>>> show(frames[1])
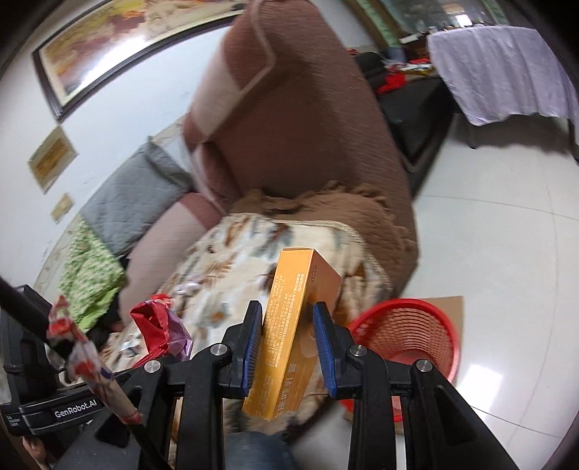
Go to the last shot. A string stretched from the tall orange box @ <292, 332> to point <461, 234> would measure 0.888 m.
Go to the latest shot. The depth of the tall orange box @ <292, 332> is 0.105 m.
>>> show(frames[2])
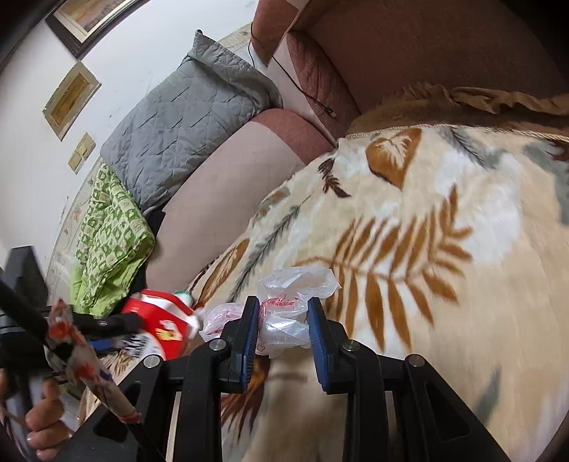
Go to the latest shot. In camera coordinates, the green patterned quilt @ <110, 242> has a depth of 0.493 m.
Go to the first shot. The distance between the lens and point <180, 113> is 1.030 m.
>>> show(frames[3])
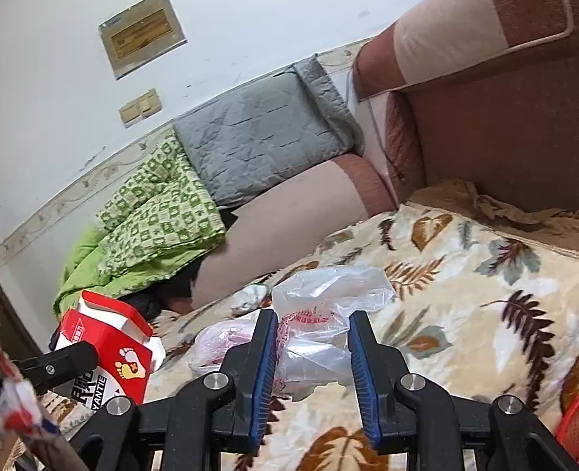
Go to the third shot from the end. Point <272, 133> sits 0.557 m from the camera.
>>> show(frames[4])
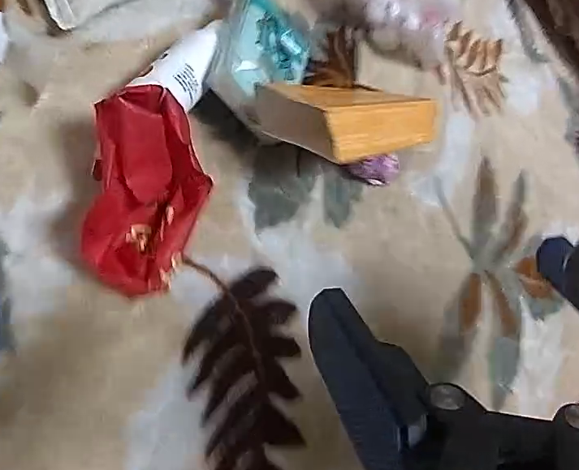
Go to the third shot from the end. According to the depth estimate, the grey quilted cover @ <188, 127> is 0.577 m from the camera.
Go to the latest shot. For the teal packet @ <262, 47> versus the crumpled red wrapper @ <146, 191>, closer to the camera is the crumpled red wrapper.
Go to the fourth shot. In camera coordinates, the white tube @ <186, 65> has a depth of 0.226 m.
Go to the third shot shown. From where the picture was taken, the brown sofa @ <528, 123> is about 0.489 m away.
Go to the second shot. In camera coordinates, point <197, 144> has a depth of 0.593 m.
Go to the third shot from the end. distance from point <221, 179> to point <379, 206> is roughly 0.430 m
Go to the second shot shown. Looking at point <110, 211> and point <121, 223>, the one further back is point <110, 211>.
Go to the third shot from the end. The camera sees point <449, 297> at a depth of 0.098 m.
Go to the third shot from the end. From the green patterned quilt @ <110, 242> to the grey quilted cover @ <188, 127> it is 0.416 m.
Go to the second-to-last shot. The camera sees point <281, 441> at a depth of 0.356 m.
